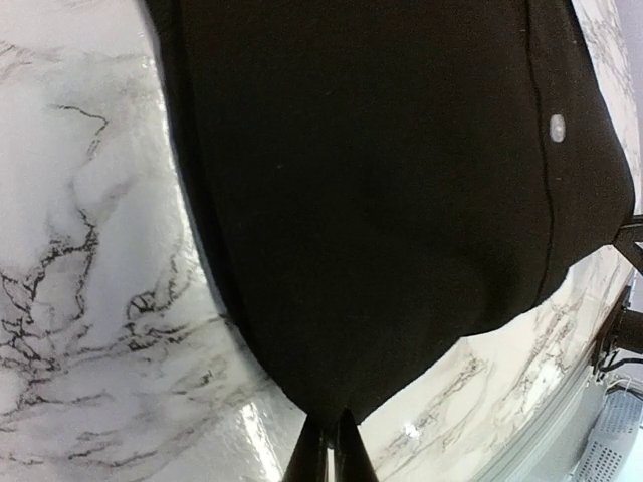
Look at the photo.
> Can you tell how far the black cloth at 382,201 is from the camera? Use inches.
4.3 inches.
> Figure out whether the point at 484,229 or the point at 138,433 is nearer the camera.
The point at 138,433.
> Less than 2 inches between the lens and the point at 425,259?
No.
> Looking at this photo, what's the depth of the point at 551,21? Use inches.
6.6 inches.
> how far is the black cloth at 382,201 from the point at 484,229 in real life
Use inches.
2.4 inches.
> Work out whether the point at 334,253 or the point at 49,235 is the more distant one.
The point at 334,253.
